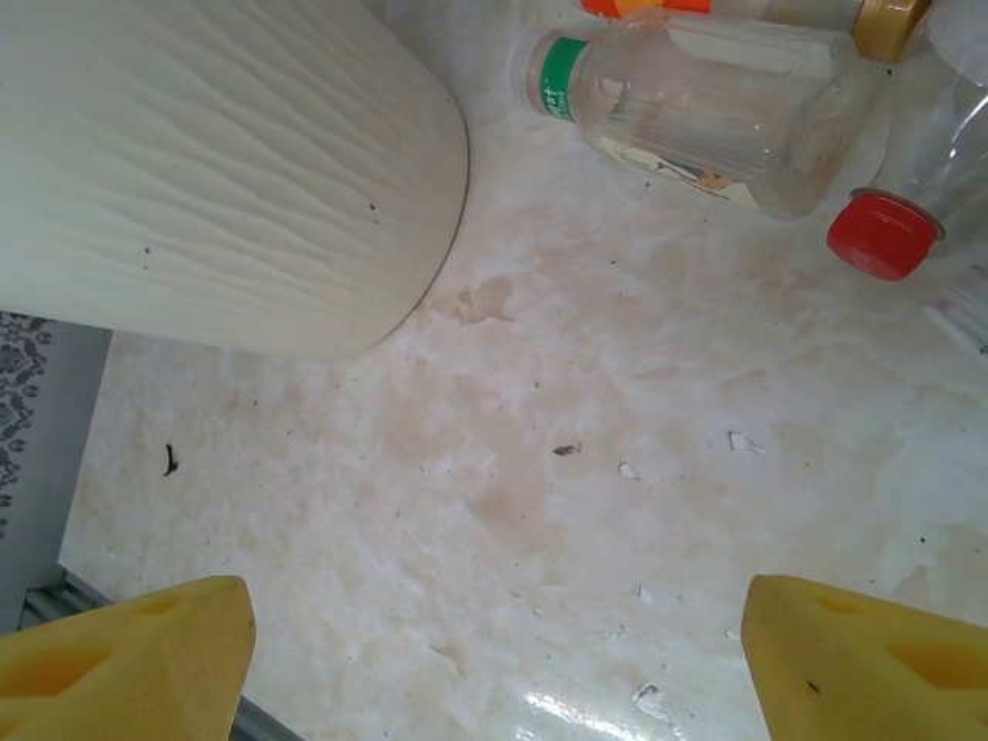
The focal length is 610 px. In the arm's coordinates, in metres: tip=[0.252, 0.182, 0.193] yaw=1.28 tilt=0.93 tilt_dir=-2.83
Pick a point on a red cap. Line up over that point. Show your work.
Red cap: at (883, 235)
Where the gripper would land: (779, 565)
Offset right in the picture ≈ 0.054 m
Offset up in the picture ≈ 0.105 m
Picture right, in the arm's axes = (cos(yaw), sin(yaw)) = (cos(1.28), sin(1.28)) = (0.287, 0.958)
Picture up, in the arm's axes = (-sin(yaw), cos(yaw)) = (-0.958, 0.287)
Move = offset right × picture right + offset up × picture up = 0.054 × (0.287, 0.958) + 0.105 × (-0.958, 0.287) = (-0.085, 0.082) m
Target = tip + move = (0.252, 0.182) + (-0.085, 0.082) = (0.167, 0.264) m
Distance to move = √((-0.085)² + 0.082²) = 0.118 m
Lined up to begin with (within 0.02 m)? 0.118 ≥ 0.02, so no
